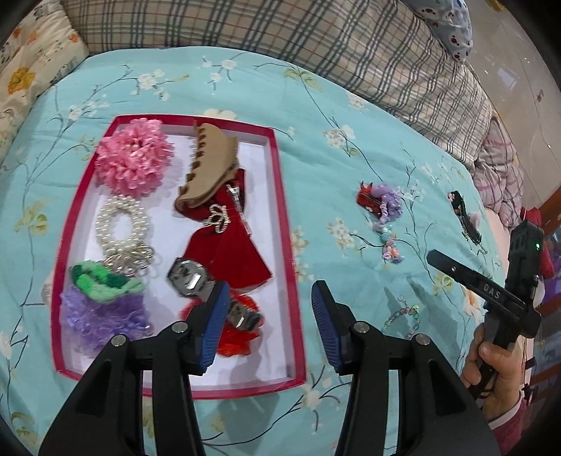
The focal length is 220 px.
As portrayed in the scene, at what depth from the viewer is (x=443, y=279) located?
0.883 feet

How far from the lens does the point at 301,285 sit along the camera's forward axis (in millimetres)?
210

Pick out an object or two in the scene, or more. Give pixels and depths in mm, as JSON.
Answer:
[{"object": "red tray", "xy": [284, 210], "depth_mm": 211}, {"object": "silver watch", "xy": [189, 277], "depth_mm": 164}]

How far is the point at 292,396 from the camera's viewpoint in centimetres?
14.8

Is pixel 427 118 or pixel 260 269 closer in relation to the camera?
pixel 260 269

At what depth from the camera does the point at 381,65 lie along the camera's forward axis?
33.8cm

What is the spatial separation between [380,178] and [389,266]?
0.163 metres

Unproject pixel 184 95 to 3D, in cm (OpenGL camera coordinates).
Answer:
(-12.4, 19.3, -25.2)

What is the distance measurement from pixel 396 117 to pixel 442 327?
0.511 metres

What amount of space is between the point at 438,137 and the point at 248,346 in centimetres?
77.4

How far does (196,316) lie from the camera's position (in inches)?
3.34

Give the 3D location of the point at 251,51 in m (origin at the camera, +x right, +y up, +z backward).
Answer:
(-0.035, 0.345, -0.313)

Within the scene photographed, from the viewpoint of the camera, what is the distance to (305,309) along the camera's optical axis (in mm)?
200

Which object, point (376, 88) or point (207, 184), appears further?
point (376, 88)

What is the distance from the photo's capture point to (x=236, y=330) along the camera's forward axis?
15.4 cm

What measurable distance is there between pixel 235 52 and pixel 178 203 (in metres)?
0.315

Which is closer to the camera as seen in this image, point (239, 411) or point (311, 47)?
point (239, 411)

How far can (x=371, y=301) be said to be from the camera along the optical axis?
231 millimetres
